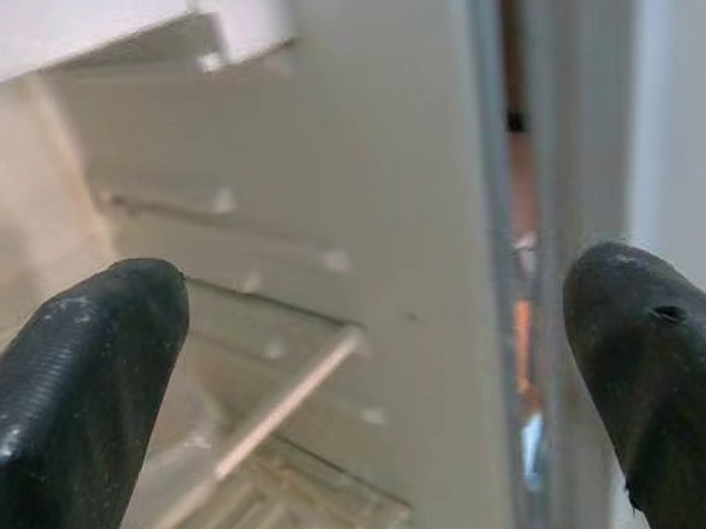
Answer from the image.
### what is distance of the spot at (629, 107) to the camera
[a] 428 millimetres [b] 829 millimetres [c] 221 millimetres
c

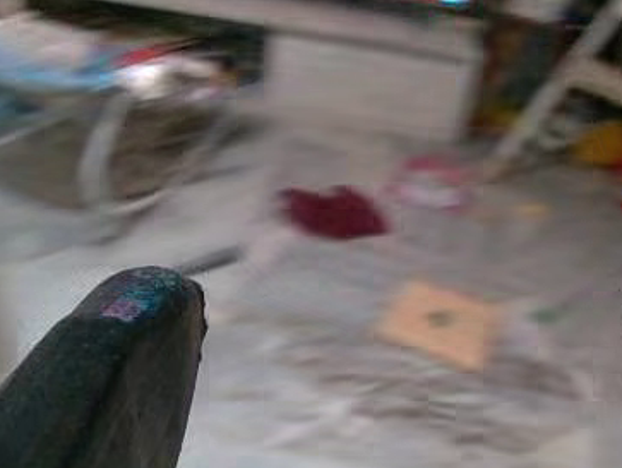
### what is distance of the spot at (439, 446) to the camera
[a] 487 millimetres [b] 2291 millimetres [c] 1057 millimetres
c

